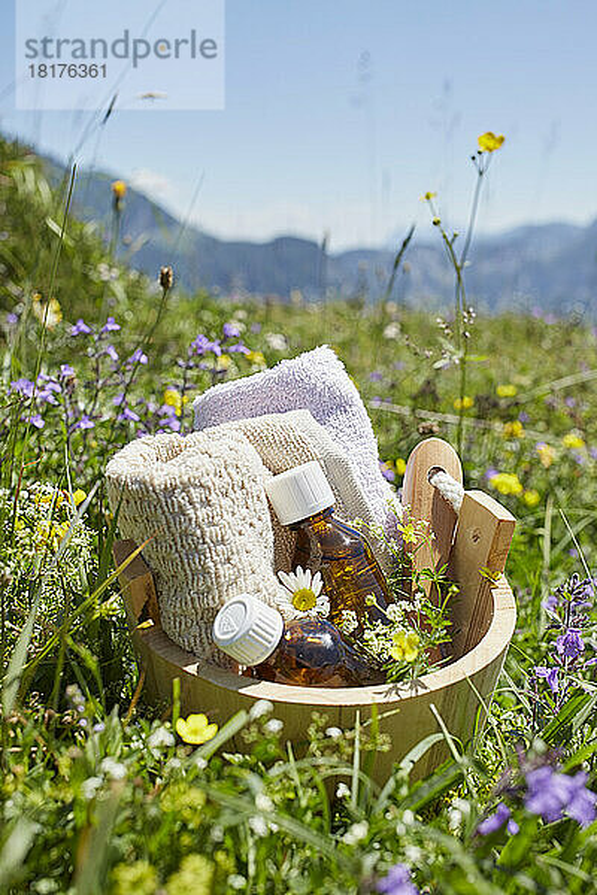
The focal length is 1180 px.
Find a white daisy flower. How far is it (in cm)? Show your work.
Pixel: (302, 594)
Opposite edges: (279, 572), (324, 616)
Size in the image = √((324 − 279)² + (616 − 572)²) = 63 px
True size ≈ 3.4 cm
Distance = focal length × true size / size in the image = 1180 × 3.4 / 63 = 63.7 cm
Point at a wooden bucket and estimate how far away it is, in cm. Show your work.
Pixel: (391, 701)
Opposite edges: (147, 695), (514, 600)
Size in the image = √((514 − 147)² + (695 − 600)²) = 379 px
True size ≈ 19.3 cm
Distance = focal length × true size / size in the image = 1180 × 19.3 / 379 = 60.1 cm
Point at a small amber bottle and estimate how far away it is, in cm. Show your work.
Pixel: (288, 646)
Opposite edges: (215, 621), (381, 680)
Size in the image = √((381 − 215)² + (680 − 621)²) = 176 px
True size ≈ 8.9 cm
Distance = focal length × true size / size in the image = 1180 × 8.9 / 176 = 59.7 cm
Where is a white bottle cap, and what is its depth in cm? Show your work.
Pixel: (248, 630)
Opposite edges: (220, 610), (275, 648)
Size in the image = √((275 − 220)² + (648 − 610)²) = 67 px
True size ≈ 3.2 cm
Distance = focal length × true size / size in the image = 1180 × 3.2 / 67 = 56.4 cm
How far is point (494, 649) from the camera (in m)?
0.60
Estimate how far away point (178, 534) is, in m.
0.60
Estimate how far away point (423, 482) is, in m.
0.73
